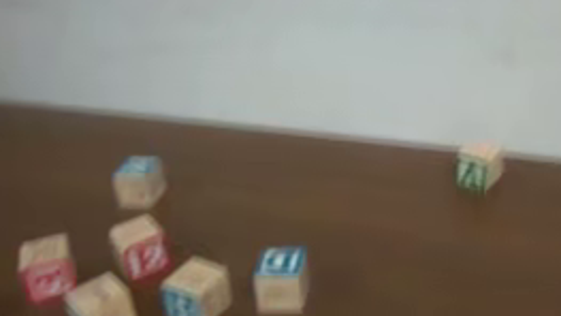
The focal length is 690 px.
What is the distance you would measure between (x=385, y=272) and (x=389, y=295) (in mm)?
26

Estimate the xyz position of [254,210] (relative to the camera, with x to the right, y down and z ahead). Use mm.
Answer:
(-18, 44, 596)

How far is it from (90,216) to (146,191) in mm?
49

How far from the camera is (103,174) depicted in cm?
68.3

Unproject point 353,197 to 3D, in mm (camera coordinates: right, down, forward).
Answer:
(64, 34, 595)

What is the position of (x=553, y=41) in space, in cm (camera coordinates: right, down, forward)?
(23.4, -10.0, 56.1)

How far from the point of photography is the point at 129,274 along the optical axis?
52.4cm

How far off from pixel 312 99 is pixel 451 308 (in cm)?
29.5

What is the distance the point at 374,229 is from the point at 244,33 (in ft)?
0.819

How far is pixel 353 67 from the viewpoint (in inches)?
25.79

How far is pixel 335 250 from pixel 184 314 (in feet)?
0.406

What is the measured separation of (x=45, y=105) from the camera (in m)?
0.841

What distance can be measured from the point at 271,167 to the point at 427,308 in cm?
24.1

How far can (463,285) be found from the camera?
476 millimetres

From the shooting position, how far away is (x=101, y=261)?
1.822 ft

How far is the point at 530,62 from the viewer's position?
22.83 inches

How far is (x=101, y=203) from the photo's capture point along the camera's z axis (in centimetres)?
63.5

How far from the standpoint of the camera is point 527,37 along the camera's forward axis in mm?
569
